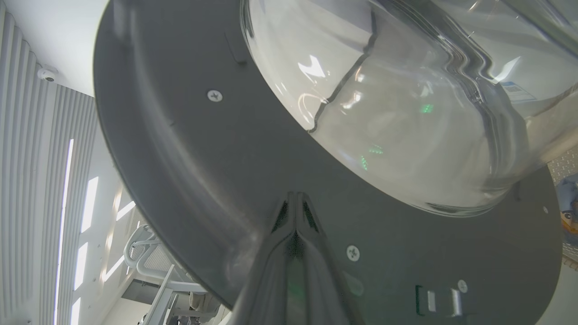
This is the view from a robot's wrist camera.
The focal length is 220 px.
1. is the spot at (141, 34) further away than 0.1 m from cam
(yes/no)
yes
